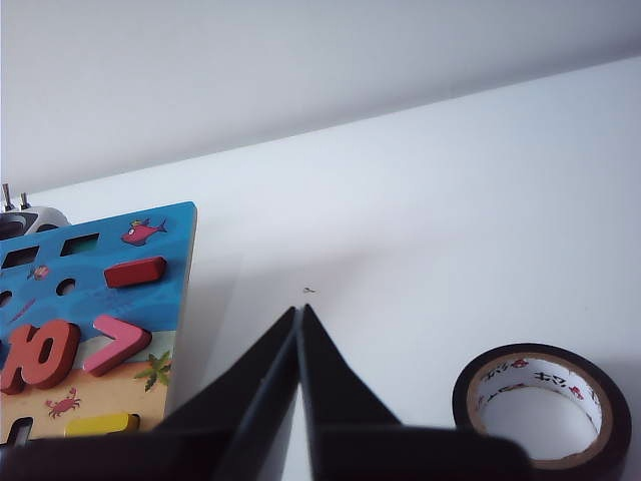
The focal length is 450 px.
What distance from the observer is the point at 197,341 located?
0.28 meters

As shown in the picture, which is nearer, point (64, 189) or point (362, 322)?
point (362, 322)

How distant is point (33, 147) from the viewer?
564mm

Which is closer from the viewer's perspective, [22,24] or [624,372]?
[624,372]

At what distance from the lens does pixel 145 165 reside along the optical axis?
575 mm

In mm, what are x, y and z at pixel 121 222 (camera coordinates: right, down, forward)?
(-133, -10, 297)

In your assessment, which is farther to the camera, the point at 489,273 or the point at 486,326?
the point at 489,273

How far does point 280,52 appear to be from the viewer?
19.37 inches

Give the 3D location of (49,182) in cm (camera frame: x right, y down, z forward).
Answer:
(-35.8, -7.3, 59.2)

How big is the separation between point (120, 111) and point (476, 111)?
15.69 inches

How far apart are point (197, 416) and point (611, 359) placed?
0.20 metres

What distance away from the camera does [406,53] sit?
0.49 meters

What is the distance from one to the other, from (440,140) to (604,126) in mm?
130

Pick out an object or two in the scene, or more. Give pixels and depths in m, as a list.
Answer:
- black tape roll (541, 402): 0.191 m

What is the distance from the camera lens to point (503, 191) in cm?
32.9

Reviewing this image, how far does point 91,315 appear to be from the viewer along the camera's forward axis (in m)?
0.26

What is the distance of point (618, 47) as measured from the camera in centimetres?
47.9

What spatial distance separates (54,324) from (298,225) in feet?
0.58
